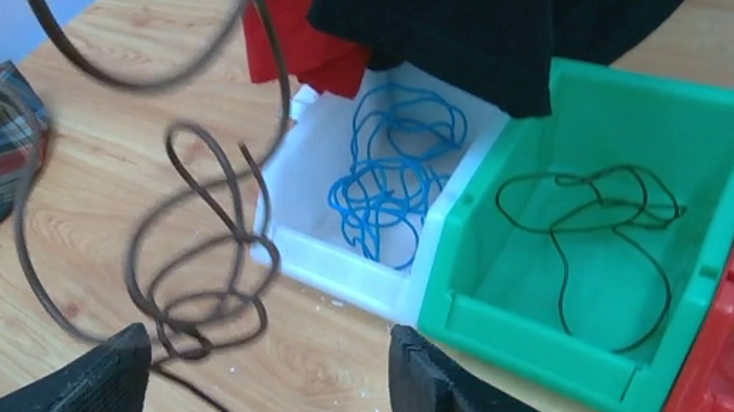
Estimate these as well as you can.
* **remaining stroke from fingertips to the red garment at column 336, row 55:** 23.3 cm.
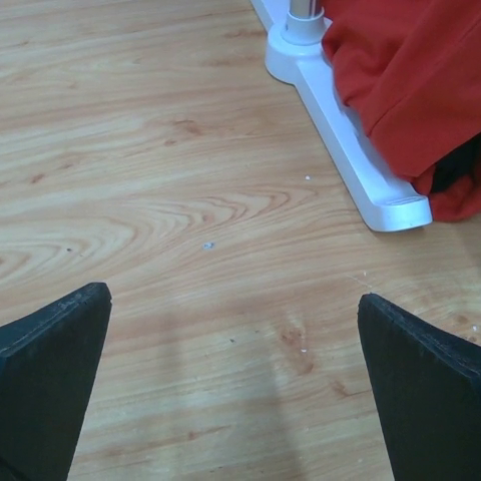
* **remaining stroke from fingertips to the red garment at column 439, row 60:** 9.9 cm.
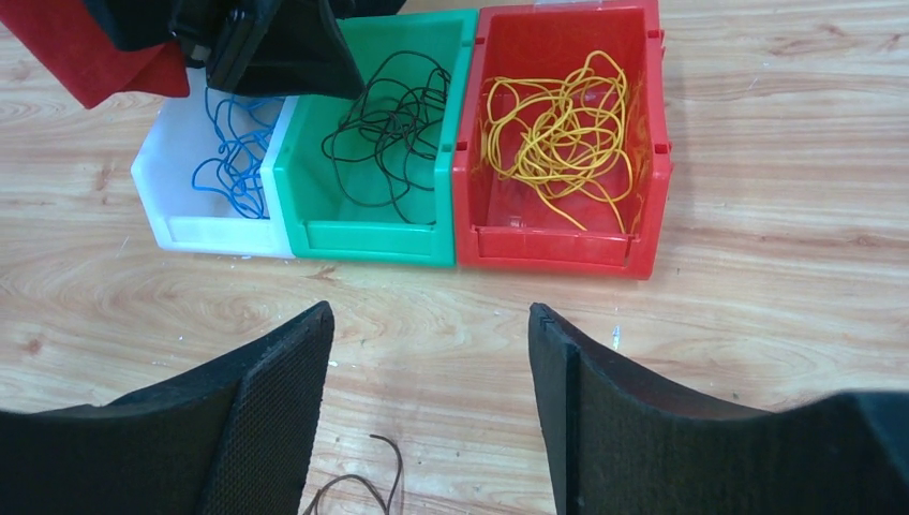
* **remaining stroke from fingertips to the red garment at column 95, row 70:** 20.1 cm.
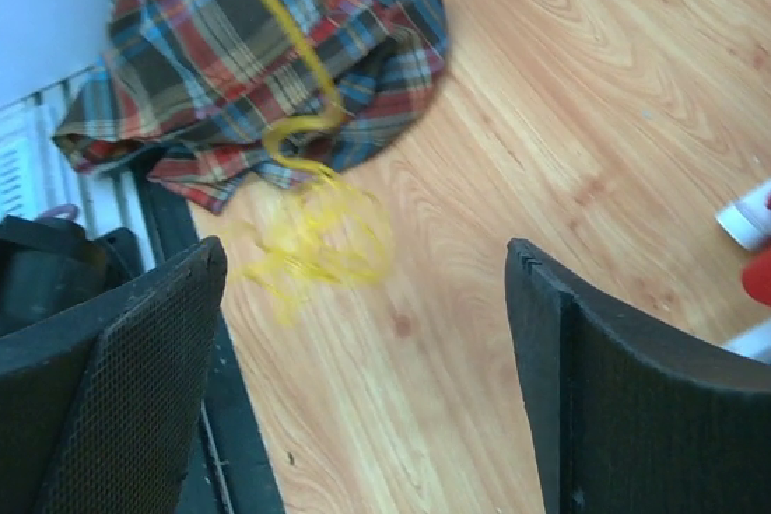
* **remaining stroke from fingertips to the plaid cloth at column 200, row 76:** 27.3 cm.
